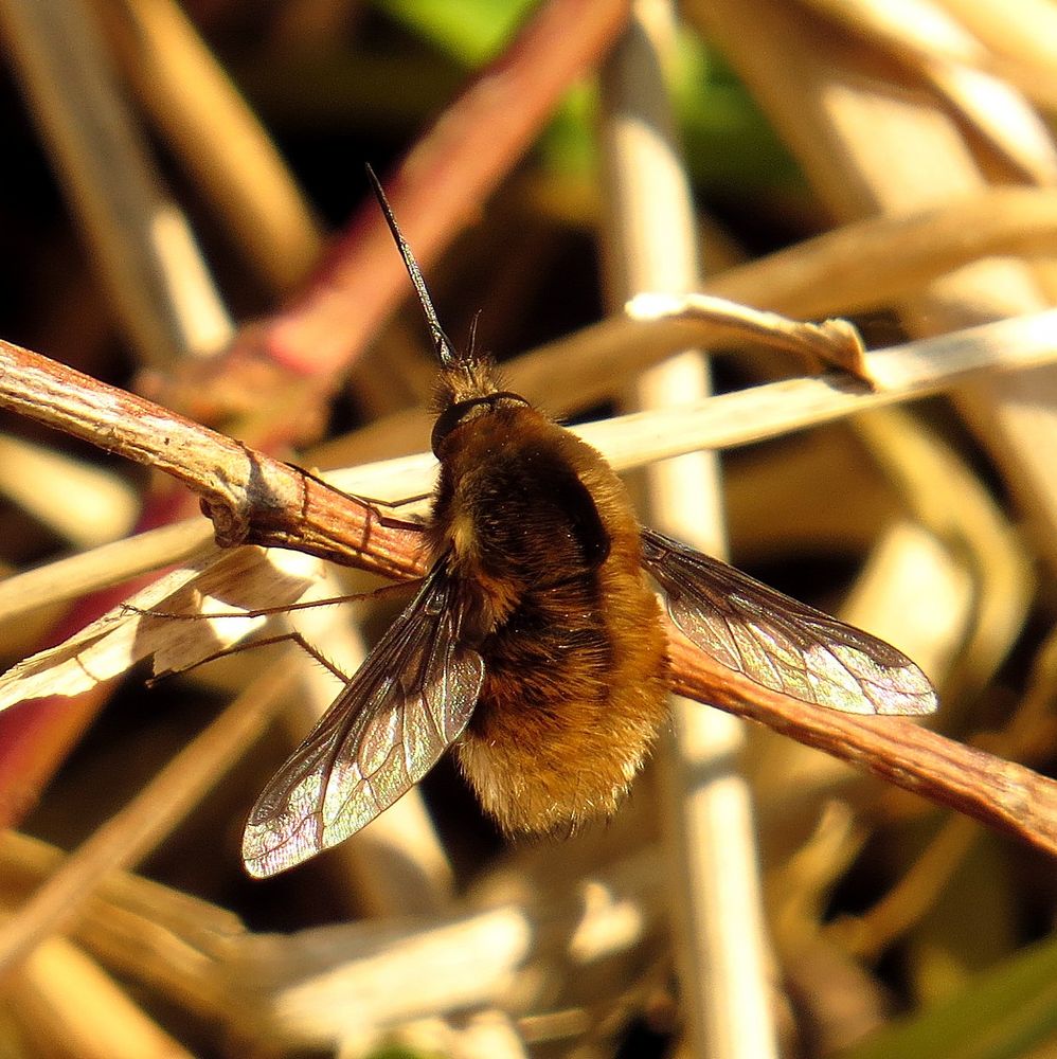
> Can you tell whether the bee fly at (544,639) is broader than 0.0078 metres? True or false?
true
> Along the viewing direction, how far away is the bee fly at (544,639)? Reply in plain English.
About 0.056 metres.
